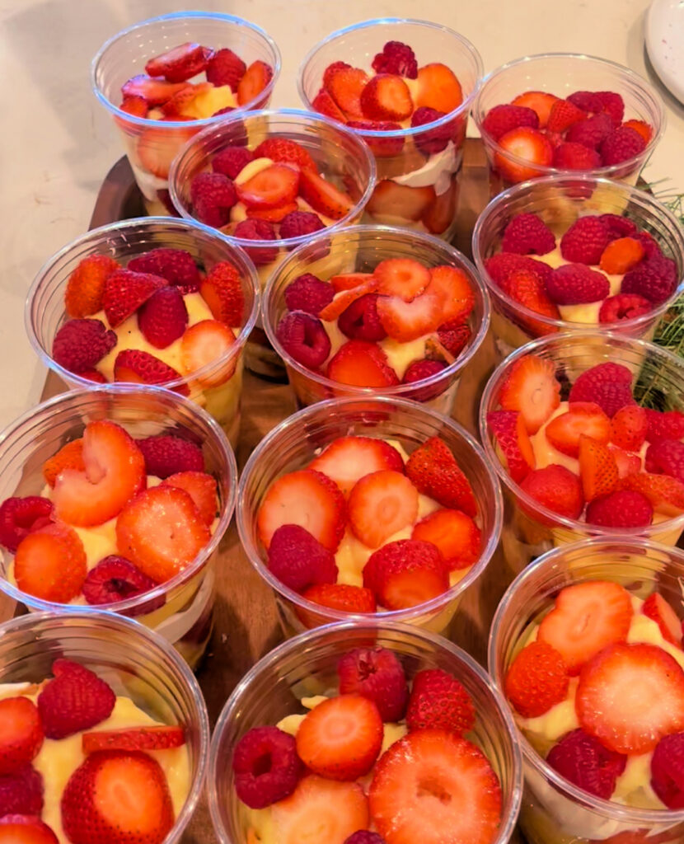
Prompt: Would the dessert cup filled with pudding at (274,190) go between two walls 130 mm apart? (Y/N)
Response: Y

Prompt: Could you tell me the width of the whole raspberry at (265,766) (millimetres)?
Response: 21

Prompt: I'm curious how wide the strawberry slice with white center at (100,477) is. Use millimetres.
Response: 26

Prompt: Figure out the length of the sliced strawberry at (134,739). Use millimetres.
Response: 32

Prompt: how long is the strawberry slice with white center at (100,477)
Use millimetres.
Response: 38

